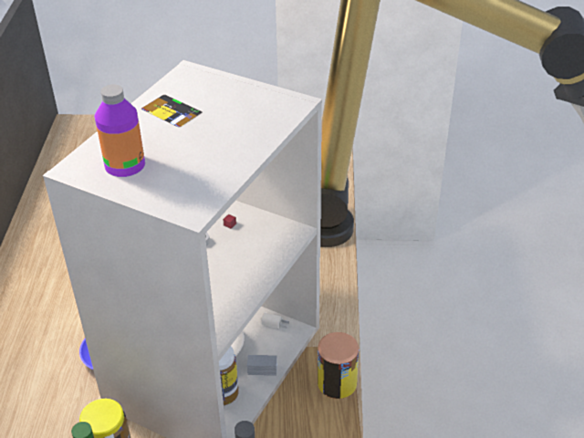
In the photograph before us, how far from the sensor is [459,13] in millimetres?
1525

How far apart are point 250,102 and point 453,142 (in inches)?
87.43

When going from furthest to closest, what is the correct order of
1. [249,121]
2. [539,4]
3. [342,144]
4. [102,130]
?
[539,4], [342,144], [249,121], [102,130]

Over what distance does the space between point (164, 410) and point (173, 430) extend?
0.169 ft

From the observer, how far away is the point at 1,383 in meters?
1.626

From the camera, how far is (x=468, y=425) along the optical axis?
7.964 ft

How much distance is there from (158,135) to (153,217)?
7.42 inches

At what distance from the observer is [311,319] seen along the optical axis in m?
1.694

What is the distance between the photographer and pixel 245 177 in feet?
3.983

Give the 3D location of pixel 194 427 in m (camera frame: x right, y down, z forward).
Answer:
(-0.165, 0.355, 1.453)

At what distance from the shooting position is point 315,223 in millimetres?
1523

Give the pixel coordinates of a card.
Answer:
[172,110]

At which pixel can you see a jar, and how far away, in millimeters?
[106, 419], 1398 millimeters

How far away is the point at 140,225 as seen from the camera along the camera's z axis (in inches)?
46.49

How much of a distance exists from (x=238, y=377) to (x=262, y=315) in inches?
5.75

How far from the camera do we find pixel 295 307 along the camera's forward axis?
1.697 m

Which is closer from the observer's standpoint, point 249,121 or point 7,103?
point 249,121

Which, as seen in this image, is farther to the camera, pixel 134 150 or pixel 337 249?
pixel 337 249

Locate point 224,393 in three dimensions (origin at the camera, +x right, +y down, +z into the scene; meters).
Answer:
(-0.121, 0.314, 1.534)
